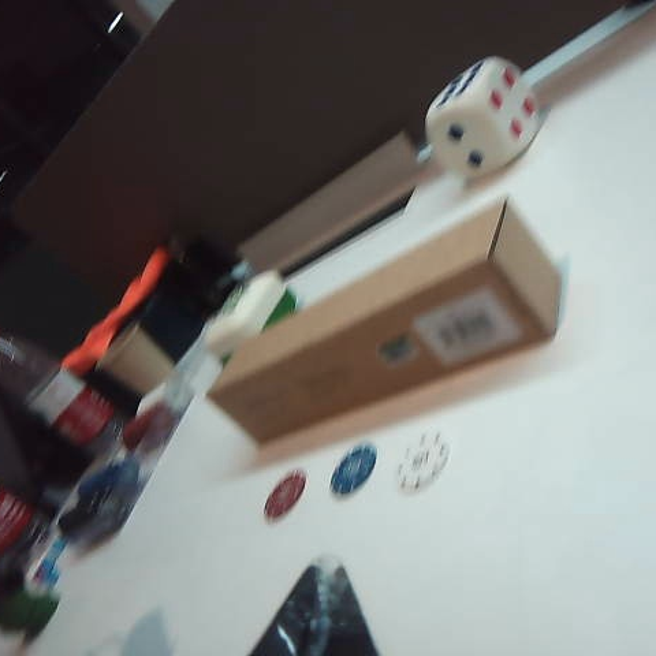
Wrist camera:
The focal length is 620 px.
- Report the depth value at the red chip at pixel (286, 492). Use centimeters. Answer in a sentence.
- The distance from the camera to the red chip at pixel (286, 492) is 45.2 cm.
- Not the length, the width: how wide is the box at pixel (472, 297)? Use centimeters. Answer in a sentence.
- The span of the box at pixel (472, 297) from edge to edge is 8.8 cm.
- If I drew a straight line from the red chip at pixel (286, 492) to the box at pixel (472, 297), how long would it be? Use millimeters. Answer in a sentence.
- Going straight from the red chip at pixel (286, 492) to the box at pixel (472, 297) covers 203 mm.
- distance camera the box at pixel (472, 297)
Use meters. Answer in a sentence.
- The camera is separated from the box at pixel (472, 297) by 0.368 m.
